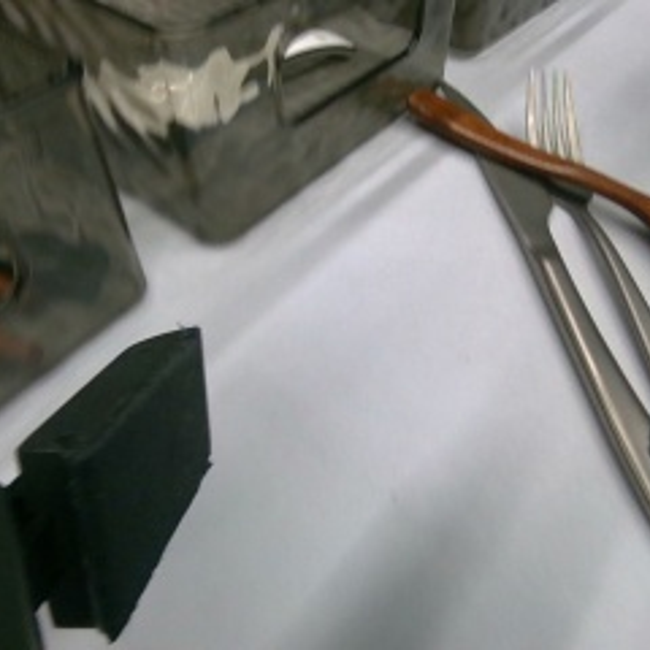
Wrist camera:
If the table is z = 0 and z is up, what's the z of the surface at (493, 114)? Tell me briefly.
Its height is 0.0 cm.
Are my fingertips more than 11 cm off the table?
No.
